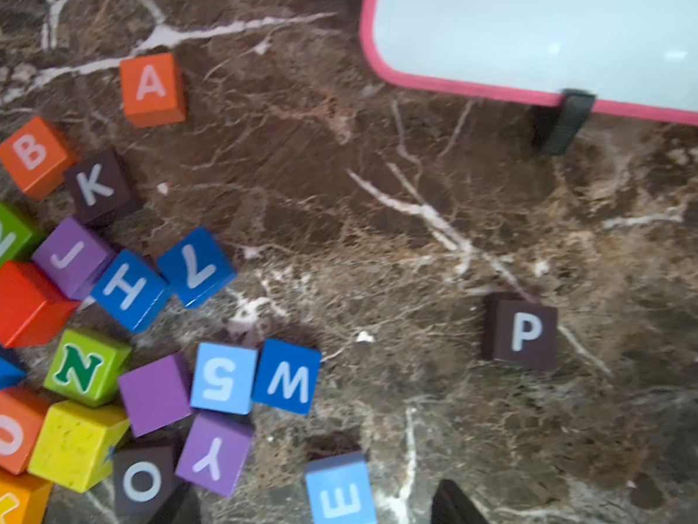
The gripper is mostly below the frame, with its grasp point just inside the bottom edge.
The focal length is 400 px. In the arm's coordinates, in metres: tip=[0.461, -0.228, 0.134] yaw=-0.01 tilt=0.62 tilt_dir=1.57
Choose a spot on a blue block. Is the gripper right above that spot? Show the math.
Blue block: at (340, 495)
Spot straight below the gripper: (314, 415)
Error right in the picture ≈ 0.012 m
Error up in the picture ≈ -0.033 m
Picture right, in the arm's axes = (cos(yaw), sin(yaw)) = (cos(-0.01), sin(-0.01)) = (1.000, -0.010)
Picture up, in the arm's axes = (-sin(yaw), cos(yaw)) = (0.010, 1.000)
Move = error right × picture right + error up × picture up = 0.012 × (1.000, -0.010) + (-0.033) × (0.010, 1.000) = (0.012, -0.033) m
New position = tip + move = (0.461, -0.228) + (0.012, -0.033) = (0.473, -0.261) m
Length of the move = √(0.012² + (-0.033)²) = 0.035 m
Lined up (within 0.02 m)? 0.035 ≥ 0.02, so no
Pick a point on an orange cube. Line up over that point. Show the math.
Orange cube: at (36, 156)
Spot straight below the gripper: (314, 415)
Error right in the picture ≈ -0.148 m
Error up in the picture ≈ 0.128 m
Picture right, in the arm's axes = (cos(yaw), sin(yaw)) = (cos(-0.01), sin(-0.01)) = (1.000, -0.010)
Picture up, in the arm's axes = (-sin(yaw), cos(yaw)) = (0.010, 1.000)
Move = error right × picture right + error up × picture up = -0.148 × (1.000, -0.010) + 0.128 × (0.010, 1.000) = (-0.147, 0.129) m
New position = tip + move = (0.461, -0.228) + (-0.147, 0.129) = (0.314, -0.099) m
Length of the move = √((-0.147)² + 0.129²) = 0.196 m
Lined up to begin with (within 0.02 m)? 0.196 ≥ 0.02, so no
